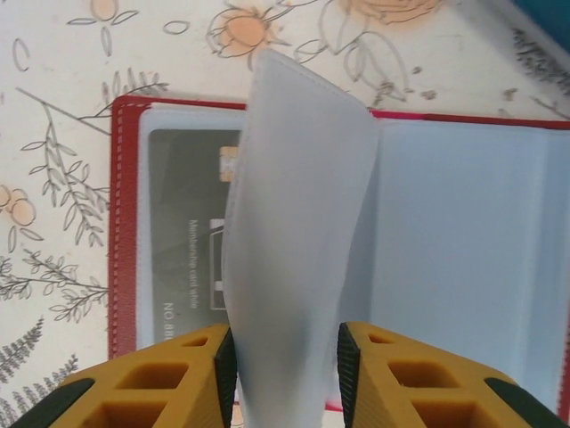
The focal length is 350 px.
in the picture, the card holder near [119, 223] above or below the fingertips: above
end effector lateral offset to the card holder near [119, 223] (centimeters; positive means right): -6
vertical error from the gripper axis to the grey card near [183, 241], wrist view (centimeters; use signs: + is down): -1
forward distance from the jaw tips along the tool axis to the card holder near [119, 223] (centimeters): 4
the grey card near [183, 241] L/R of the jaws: left
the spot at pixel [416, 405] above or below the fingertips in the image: below
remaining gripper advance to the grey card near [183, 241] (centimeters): 4
